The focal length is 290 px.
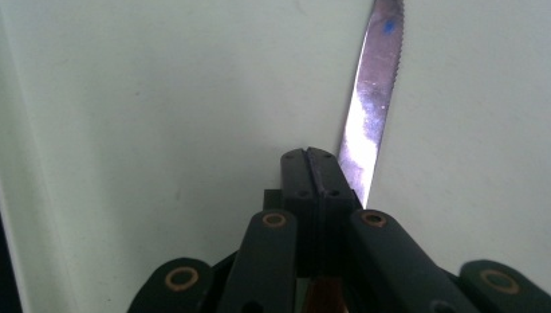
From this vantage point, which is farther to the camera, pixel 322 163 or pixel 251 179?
pixel 251 179

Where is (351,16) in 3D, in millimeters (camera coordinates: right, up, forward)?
(31, 57, 119)

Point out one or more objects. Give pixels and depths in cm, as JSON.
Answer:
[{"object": "serrated table knife", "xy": [369, 96], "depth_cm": 11.3}]

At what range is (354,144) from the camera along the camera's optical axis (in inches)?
4.38

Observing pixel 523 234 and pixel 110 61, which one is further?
pixel 110 61

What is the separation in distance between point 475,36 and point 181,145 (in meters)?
0.12

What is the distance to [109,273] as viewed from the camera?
0.12m

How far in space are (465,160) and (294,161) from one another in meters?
0.07

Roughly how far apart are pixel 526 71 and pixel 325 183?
0.09 m

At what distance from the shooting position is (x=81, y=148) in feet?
0.41

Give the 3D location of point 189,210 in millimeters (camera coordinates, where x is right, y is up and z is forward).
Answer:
(-34, -21, 115)

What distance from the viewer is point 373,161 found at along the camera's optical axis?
0.359ft

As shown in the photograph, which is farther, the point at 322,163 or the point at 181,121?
the point at 181,121

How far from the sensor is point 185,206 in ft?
0.38

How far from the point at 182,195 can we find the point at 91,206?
40 millimetres

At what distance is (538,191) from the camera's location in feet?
0.33

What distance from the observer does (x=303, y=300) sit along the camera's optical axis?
0.276 ft

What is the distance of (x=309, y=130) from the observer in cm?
11.4
